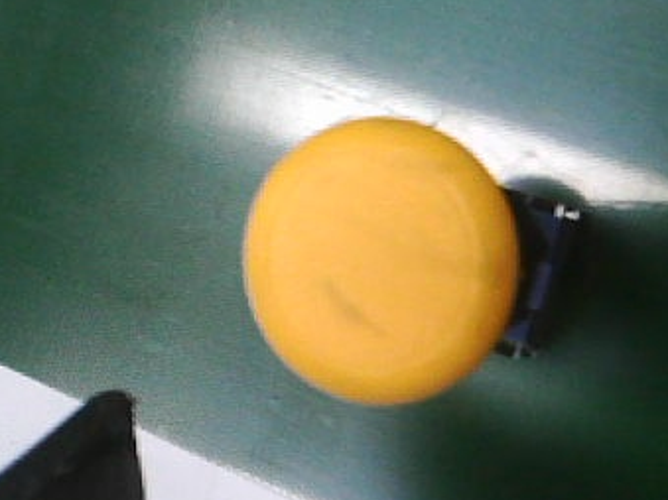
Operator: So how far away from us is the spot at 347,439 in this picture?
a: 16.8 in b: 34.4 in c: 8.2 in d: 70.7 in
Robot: c
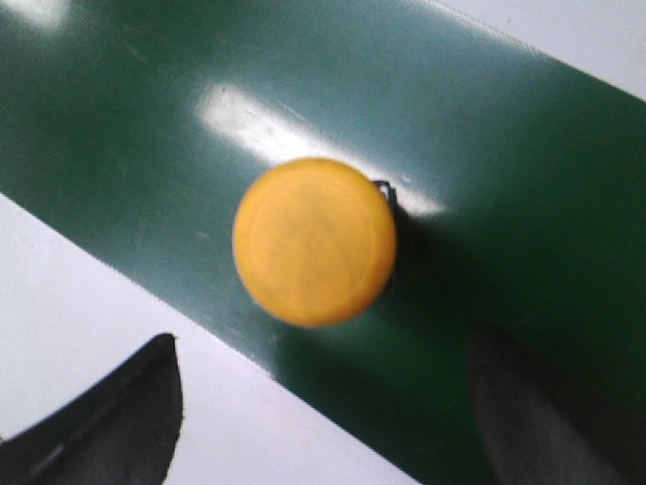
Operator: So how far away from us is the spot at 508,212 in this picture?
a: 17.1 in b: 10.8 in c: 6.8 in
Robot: c
